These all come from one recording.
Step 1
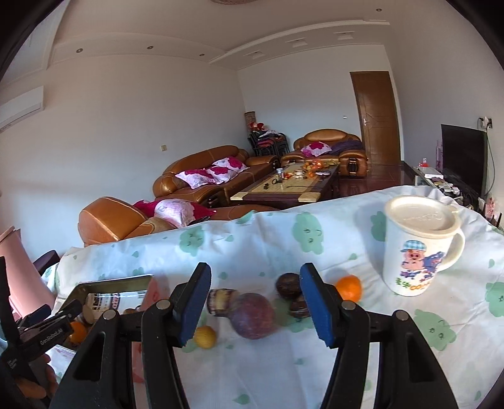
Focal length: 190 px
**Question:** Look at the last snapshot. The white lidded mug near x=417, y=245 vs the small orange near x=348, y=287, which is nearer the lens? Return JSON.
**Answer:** {"answer": "white lidded mug"}

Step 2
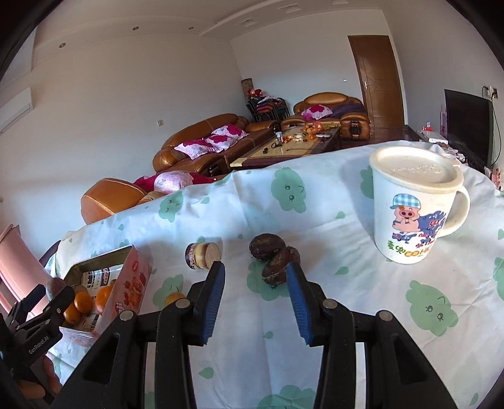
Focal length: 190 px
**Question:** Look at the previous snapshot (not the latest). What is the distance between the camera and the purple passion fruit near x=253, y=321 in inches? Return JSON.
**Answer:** {"answer_in": 6.3}

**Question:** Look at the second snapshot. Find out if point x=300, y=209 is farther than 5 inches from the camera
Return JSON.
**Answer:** {"answer": true}

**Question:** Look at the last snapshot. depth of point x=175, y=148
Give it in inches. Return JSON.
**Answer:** {"answer_in": 92.2}

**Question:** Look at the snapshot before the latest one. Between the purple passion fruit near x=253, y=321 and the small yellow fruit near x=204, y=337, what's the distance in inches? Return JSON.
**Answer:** {"answer_in": 2.4}

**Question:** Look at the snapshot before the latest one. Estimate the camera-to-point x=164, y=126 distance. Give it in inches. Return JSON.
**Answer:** {"answer_in": 99.8}

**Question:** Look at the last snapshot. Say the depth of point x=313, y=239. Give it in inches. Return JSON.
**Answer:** {"answer_in": 8.8}

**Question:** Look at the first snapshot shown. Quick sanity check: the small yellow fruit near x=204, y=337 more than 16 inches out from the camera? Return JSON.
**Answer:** {"answer": false}

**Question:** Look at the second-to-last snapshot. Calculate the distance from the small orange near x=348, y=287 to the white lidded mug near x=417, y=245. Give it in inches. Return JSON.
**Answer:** {"answer_in": 3.4}

